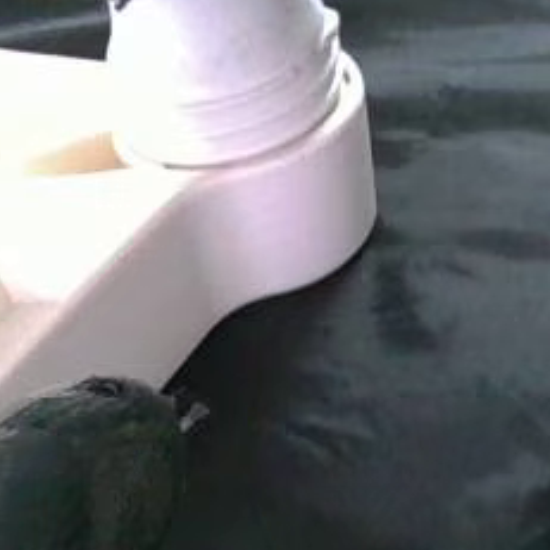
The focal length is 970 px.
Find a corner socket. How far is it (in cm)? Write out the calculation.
Pixel: (267, 146)
Opposite edges: (112, 100), (338, 33)
Span in pixels = √((338 − 112)² + (100 − 33)²) = 236 px
Physical span ≈ 4.8 cm
Distance = focal length × physical span ÷ span in pixels = 970 × 4.8 ÷ 236 = 19.7 cm
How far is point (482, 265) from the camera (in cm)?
21.9
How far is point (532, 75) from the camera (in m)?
0.281
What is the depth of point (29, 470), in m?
0.075
